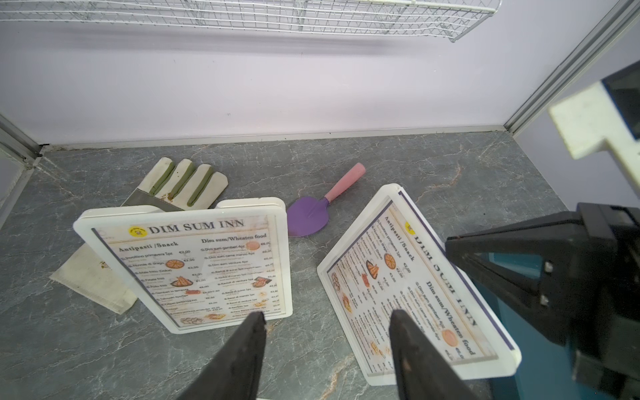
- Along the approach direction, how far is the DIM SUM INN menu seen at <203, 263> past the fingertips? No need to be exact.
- About 5 inches, forward only.
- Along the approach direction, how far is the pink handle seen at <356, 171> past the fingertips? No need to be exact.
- About 15 inches, forward only.
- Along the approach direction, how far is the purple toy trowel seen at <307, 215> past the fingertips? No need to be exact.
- About 12 inches, forward only.
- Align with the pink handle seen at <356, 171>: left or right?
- It's right for the pink handle seen at <356, 171>.
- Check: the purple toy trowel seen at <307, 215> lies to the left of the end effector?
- Yes.
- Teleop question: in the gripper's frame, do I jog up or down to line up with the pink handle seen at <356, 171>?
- In the gripper's frame, the vertical direction toward the pink handle seen at <356, 171> is down.
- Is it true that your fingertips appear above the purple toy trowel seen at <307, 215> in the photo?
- No.
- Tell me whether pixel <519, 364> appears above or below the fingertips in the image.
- In the image, pixel <519, 364> is below the fingertips.
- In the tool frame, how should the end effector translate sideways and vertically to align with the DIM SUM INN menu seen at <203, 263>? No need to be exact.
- In the gripper's own frame, pointing the fingers straight at the DIM SUM INN menu seen at <203, 263> calls for a shift of 5 inches to the left and 3 inches down.
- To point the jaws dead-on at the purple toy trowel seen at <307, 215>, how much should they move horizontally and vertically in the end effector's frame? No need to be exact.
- You'd move 1 inch to the left and 5 inches down.
